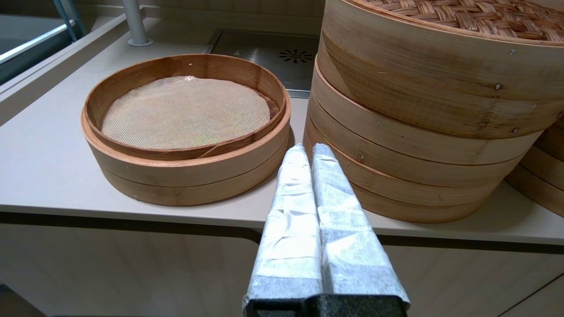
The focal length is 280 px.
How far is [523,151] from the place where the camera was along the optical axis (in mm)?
273

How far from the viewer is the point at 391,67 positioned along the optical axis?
226 millimetres

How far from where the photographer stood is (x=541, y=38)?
0.674 feet

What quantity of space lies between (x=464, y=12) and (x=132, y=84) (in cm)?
42.0

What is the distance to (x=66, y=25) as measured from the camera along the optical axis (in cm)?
60.2

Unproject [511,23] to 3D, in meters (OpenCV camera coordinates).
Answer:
(0.177, -0.106, 0.220)

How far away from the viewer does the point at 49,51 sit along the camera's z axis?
0.557m

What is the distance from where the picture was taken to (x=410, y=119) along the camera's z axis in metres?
0.245

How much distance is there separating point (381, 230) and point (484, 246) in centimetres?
13.5

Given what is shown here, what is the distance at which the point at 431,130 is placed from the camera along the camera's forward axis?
0.244m

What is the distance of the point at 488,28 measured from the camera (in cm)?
20.7

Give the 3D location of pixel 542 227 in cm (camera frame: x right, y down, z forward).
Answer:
(30.1, 7.9, 33.0)
